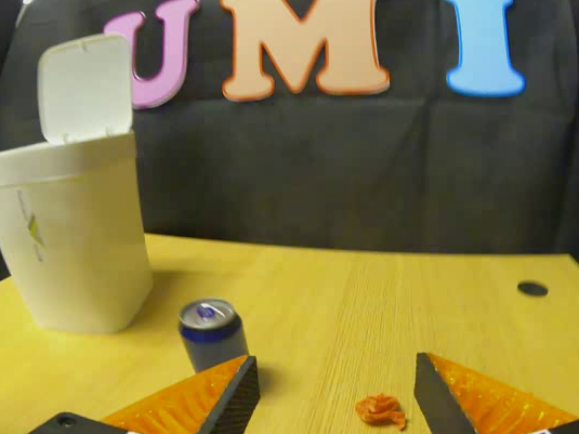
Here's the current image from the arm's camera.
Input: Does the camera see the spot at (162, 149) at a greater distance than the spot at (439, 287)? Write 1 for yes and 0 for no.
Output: 1
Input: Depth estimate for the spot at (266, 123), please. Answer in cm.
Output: 76.2 cm from the camera.
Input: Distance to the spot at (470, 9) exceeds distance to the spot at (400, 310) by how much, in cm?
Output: It's 10.1 cm farther away.
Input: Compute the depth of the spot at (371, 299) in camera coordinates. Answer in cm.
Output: Estimated at 52.3 cm.
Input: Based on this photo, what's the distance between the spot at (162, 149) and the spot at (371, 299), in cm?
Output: Approximately 63.9 cm.
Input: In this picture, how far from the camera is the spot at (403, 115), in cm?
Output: It's roughly 68.6 cm from the lens.
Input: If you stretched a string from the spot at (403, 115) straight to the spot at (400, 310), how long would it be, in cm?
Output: Approximately 45.0 cm.
